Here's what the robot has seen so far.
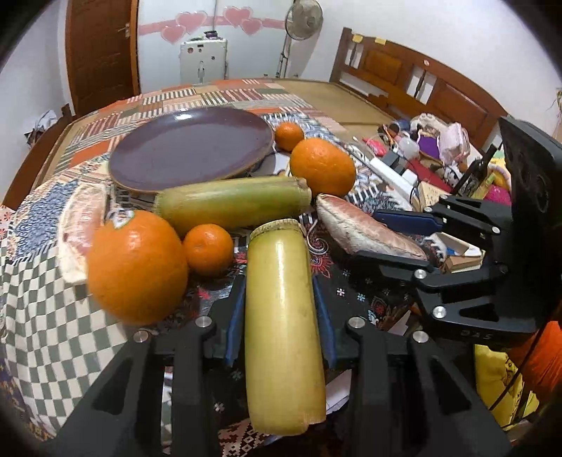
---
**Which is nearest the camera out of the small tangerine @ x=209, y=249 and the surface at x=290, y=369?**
the surface at x=290, y=369

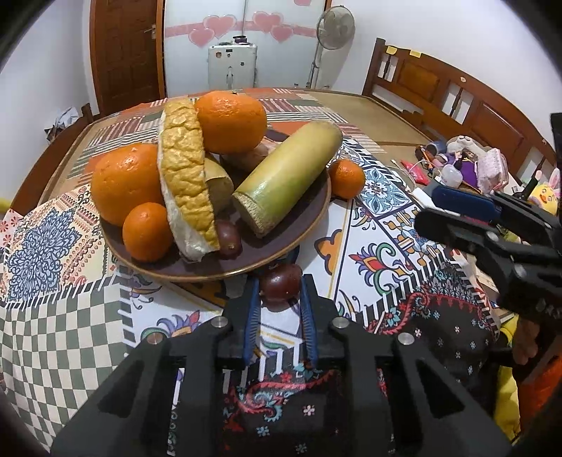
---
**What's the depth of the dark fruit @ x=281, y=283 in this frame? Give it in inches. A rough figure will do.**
5 in

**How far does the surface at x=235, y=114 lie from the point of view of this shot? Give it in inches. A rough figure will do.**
5 in

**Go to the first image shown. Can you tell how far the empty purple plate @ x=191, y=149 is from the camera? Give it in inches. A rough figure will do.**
9 in

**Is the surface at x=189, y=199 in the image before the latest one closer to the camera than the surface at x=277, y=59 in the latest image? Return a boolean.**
true

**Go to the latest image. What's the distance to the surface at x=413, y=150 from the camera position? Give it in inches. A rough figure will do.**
31 in

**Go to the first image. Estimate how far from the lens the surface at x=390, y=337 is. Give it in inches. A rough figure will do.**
3 in

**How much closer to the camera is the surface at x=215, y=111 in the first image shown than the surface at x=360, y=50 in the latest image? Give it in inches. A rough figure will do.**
38 in

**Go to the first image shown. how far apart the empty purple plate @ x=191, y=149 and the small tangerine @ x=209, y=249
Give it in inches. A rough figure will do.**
6 in

